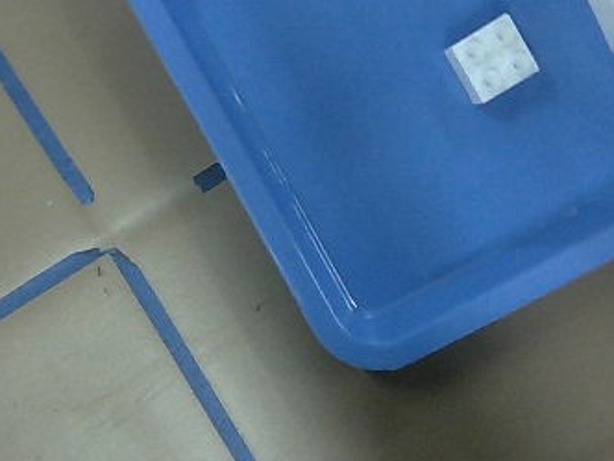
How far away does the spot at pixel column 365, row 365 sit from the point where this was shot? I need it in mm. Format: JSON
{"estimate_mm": 447}
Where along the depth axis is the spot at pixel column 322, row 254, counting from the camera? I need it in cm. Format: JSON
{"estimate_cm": 47.2}
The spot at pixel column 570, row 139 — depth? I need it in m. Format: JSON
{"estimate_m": 0.473}
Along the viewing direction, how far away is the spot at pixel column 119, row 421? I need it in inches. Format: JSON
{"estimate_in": 18.7}
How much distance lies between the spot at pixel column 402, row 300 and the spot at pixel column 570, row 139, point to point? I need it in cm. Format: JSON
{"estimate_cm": 12.3}
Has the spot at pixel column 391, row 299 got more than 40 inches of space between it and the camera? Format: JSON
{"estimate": false}
